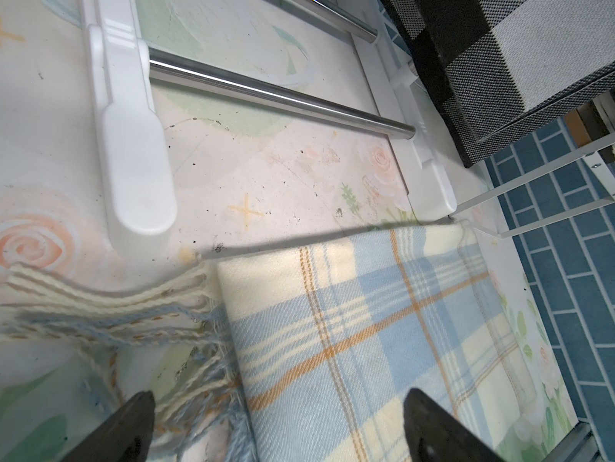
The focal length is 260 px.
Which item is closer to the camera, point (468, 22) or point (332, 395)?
point (332, 395)

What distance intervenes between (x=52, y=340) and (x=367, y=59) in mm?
495

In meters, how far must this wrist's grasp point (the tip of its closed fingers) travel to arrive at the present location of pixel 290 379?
0.081

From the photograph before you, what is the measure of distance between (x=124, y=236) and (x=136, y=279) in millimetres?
30

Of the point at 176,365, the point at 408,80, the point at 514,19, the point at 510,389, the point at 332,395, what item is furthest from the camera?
the point at 408,80

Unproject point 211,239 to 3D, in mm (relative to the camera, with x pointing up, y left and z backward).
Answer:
(-7, 72, -184)

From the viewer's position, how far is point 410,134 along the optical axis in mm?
383

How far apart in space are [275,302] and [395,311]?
0.455 ft

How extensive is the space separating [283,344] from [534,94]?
0.378 m

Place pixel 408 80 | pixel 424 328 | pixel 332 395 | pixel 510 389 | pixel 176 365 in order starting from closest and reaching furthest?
pixel 176 365 < pixel 332 395 < pixel 424 328 < pixel 510 389 < pixel 408 80

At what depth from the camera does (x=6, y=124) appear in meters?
0.132

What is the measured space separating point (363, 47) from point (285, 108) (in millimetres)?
262

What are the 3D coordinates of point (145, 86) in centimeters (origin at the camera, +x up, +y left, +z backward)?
(8.2, 9.9, -15.1)

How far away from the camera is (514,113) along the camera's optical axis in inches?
13.65

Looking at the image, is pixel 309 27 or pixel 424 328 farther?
pixel 309 27

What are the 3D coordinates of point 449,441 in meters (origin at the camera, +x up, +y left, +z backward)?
(-0.051, -0.036, -0.068)

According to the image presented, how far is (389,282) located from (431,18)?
0.298m

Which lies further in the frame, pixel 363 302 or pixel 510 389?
pixel 510 389

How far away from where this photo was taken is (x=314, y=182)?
27.9cm

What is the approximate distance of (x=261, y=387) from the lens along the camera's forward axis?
147 millimetres

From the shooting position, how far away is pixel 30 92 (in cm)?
14.5

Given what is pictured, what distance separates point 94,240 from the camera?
0.138 metres

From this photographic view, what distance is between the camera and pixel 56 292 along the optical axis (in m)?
0.119

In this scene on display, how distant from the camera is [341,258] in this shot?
23.0cm

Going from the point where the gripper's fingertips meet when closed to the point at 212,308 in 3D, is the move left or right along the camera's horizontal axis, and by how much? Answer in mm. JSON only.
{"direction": "left", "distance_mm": 50}

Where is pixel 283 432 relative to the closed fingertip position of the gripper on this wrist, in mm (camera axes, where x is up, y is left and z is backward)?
(-58, 4, -58)

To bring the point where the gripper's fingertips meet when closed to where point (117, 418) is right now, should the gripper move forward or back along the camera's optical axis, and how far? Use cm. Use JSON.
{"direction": "back", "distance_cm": 2.3}
